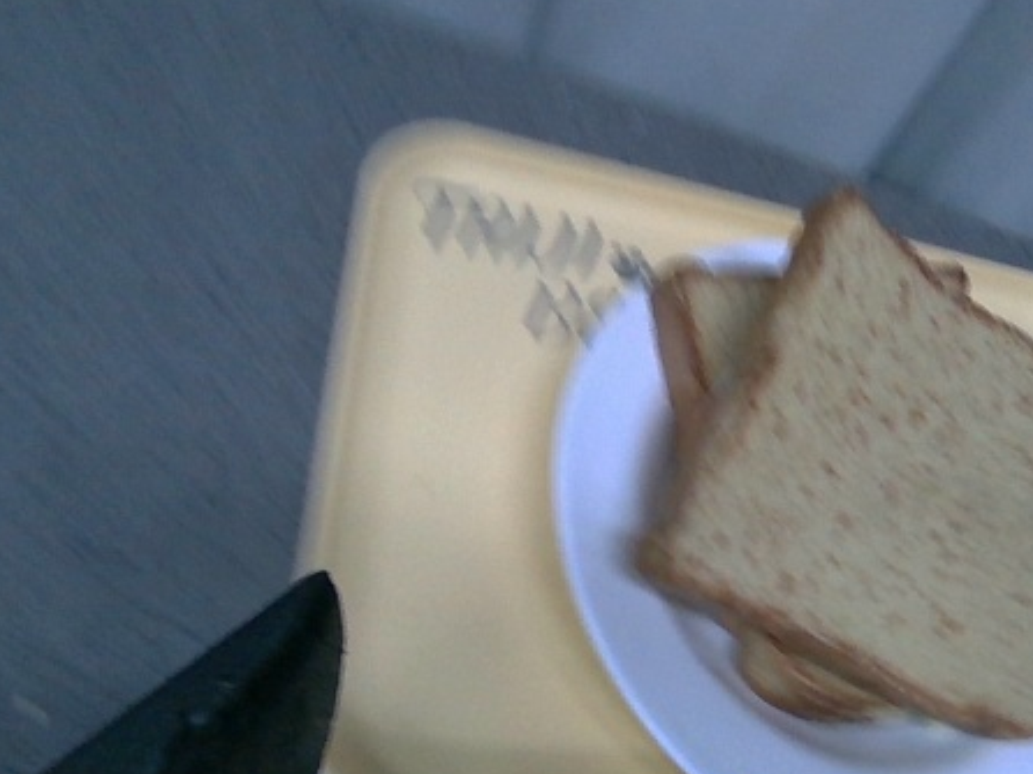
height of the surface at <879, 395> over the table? ~3.1 in
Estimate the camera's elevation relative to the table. ~9.5 in
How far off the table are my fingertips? ~6.1 in
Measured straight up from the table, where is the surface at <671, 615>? ~1.1 in
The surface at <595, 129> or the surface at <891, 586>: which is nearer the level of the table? the surface at <595, 129>
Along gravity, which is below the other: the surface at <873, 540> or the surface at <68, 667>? the surface at <68, 667>
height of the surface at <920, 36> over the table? ~3.0 in
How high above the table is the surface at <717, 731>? ~1.1 in
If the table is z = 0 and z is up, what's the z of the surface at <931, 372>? ~3.3 in
